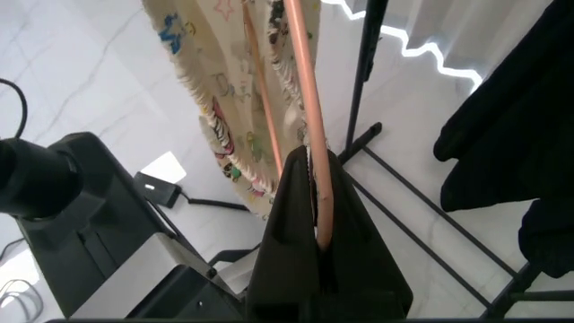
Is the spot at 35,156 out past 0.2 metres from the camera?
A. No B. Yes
B.
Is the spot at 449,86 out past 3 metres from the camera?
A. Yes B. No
B.
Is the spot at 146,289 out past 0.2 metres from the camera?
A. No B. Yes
B.
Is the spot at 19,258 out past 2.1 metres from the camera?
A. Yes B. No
B.
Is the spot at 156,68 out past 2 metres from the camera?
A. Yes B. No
B.
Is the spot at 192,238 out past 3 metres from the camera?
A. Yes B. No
B.
